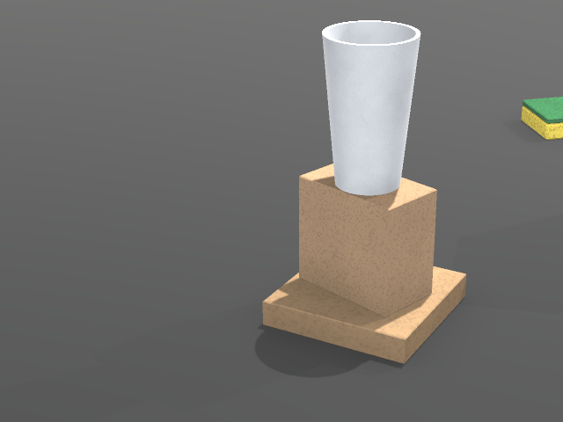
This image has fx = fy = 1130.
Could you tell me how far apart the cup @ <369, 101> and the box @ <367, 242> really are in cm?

roughly 10.1 cm

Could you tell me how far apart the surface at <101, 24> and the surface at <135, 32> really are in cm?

roughly 7.5 cm

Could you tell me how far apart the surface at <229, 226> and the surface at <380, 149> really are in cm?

roughly 25.5 cm

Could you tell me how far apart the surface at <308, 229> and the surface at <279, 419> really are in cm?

roughly 16.5 cm

